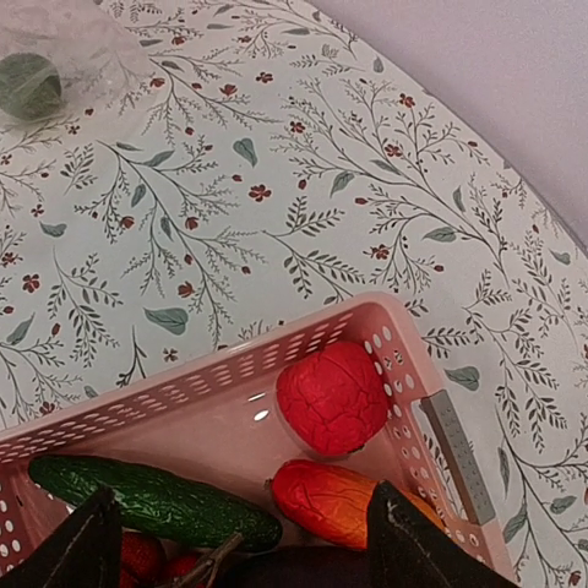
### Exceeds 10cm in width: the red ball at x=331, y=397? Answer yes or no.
No.

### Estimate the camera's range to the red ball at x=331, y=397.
22cm.

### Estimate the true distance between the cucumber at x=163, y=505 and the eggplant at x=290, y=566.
8cm.

